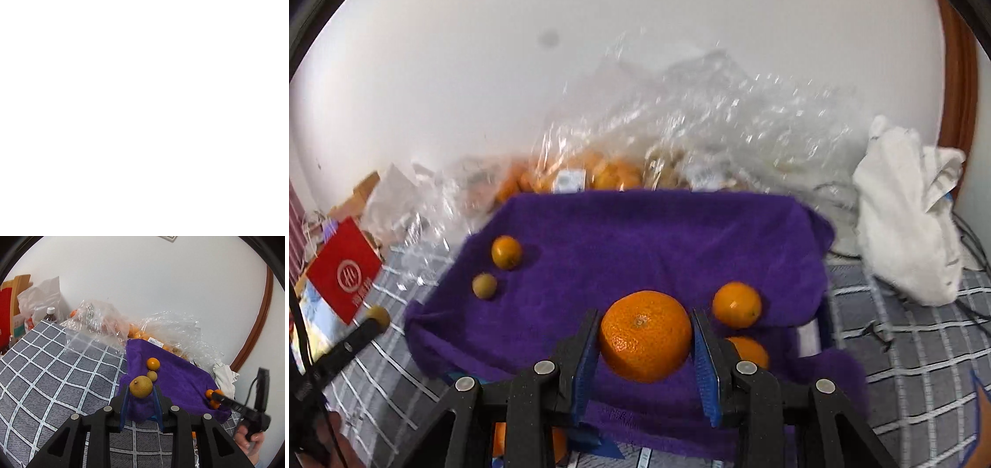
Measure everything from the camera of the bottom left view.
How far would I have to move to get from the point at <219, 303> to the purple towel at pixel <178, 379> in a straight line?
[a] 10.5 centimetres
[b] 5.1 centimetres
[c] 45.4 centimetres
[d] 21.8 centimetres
[c]
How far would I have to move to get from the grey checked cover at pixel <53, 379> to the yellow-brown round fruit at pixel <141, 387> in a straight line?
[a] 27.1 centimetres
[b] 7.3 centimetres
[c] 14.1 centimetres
[c]
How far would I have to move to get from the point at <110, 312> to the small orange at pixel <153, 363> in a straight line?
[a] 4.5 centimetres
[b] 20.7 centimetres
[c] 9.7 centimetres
[b]
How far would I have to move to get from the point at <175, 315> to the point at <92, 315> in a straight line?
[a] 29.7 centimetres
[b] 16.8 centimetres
[a]
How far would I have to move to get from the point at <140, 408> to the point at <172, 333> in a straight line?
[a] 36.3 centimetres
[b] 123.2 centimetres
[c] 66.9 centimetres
[a]
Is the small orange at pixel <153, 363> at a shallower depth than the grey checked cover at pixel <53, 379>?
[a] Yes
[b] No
[b]
